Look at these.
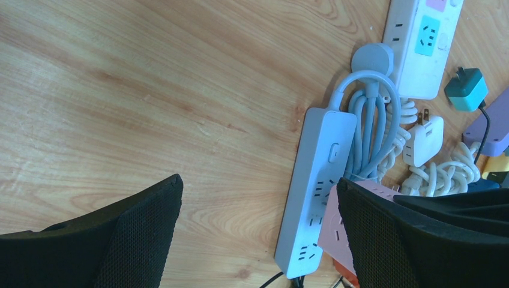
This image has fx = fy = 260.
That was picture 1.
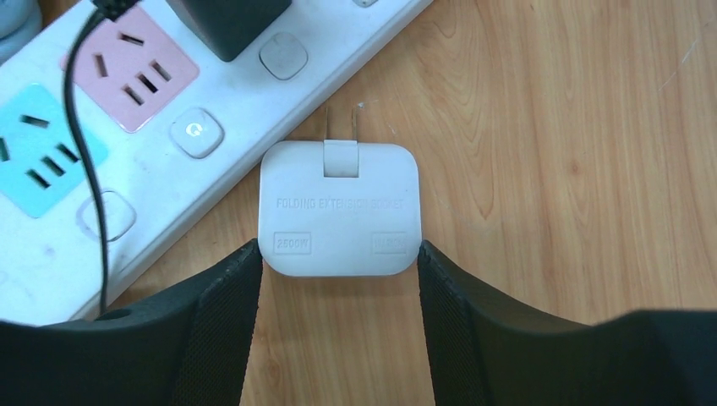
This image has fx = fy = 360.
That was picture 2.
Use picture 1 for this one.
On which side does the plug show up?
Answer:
right
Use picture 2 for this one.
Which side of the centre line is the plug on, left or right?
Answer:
left
